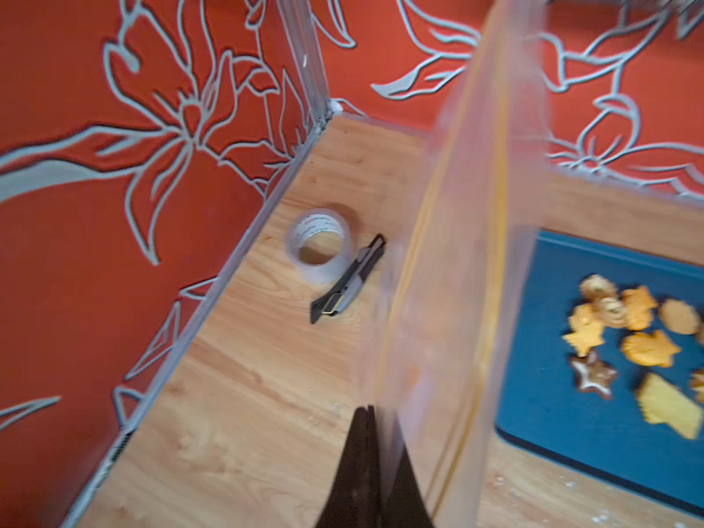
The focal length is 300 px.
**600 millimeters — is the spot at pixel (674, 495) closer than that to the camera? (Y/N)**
Y

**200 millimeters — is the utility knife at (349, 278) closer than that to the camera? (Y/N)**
N

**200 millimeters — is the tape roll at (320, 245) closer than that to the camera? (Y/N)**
N

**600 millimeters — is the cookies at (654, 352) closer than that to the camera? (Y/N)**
Y

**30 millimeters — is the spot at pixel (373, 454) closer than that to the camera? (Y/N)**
N

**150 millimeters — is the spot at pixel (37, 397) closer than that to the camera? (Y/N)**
N

